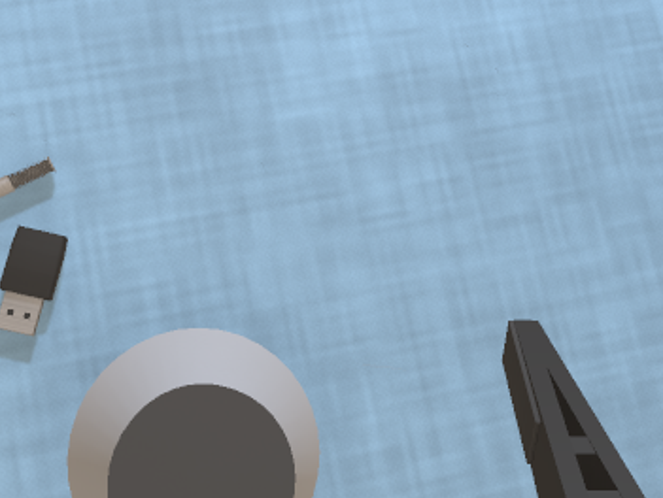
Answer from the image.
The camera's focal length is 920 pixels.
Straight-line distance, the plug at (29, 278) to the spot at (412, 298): 128 mm.
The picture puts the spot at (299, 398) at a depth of 197 mm.
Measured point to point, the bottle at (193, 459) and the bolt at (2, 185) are 176 mm apart.
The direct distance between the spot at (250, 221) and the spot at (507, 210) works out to 92 mm.
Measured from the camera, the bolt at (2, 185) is 296 mm away.
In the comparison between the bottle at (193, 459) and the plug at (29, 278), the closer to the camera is the bottle.
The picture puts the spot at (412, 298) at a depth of 322 mm.
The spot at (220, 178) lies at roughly 316 mm from the camera.
